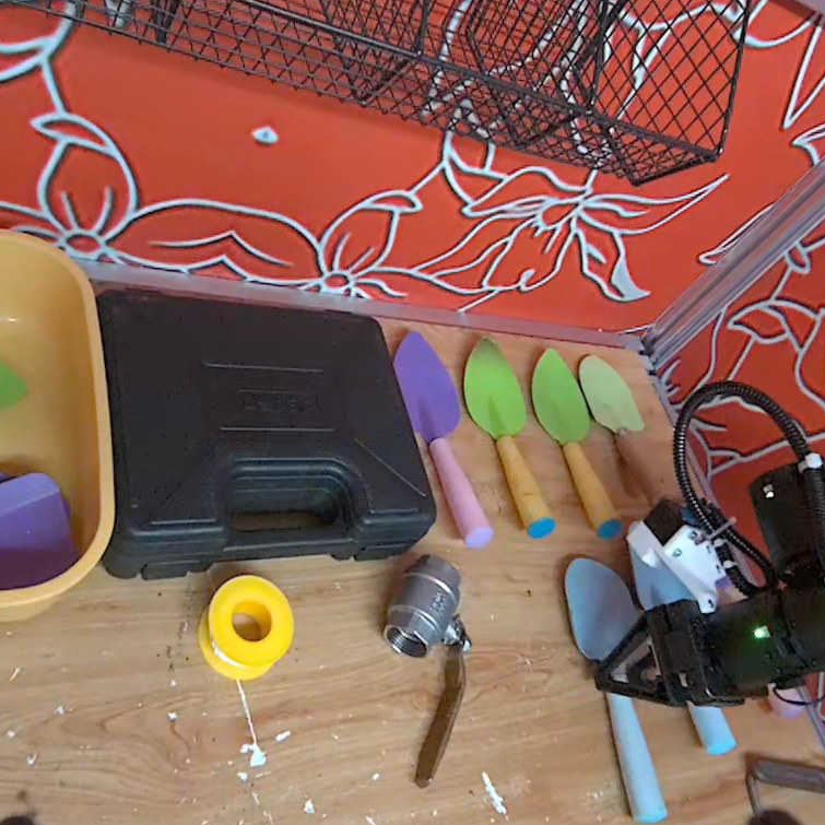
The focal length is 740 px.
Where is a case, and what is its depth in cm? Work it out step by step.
Position in the image: (258, 437)
Edge pixels: (113, 435), (411, 428)
Size in pixels = sqrt((411 - 113)**2 + (435 - 428)**2) = 298 px
Actual size ~ 21.9 cm
Distance = focal length * actual size / size in pixels = 740 * 21.9 / 298 = 54.4 cm
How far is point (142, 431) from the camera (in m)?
0.470
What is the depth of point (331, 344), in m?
0.585
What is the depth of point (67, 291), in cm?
50.9
